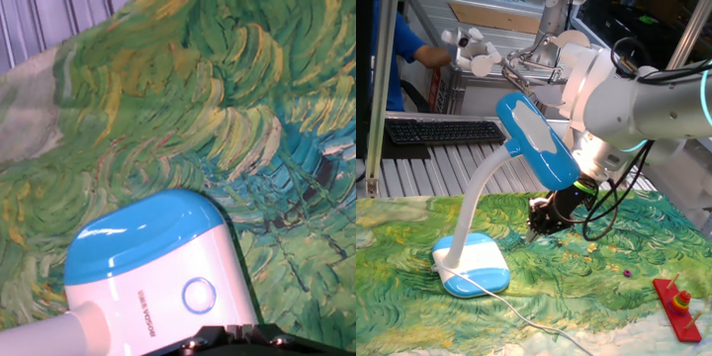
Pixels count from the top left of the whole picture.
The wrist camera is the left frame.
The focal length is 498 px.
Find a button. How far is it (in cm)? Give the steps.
Position in the image: (198, 296)
Endpoints: (187, 281), (209, 310)
Apparent size = √((209 - 187)² + (310 - 281)²) = 36 px
Physical size ≈ 2.6 cm
Distance = focal length · physical size / apparent size = 498 · 2.6 / 36 = 36.0 cm
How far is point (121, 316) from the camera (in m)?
0.39
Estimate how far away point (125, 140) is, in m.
0.43
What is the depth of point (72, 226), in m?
0.45
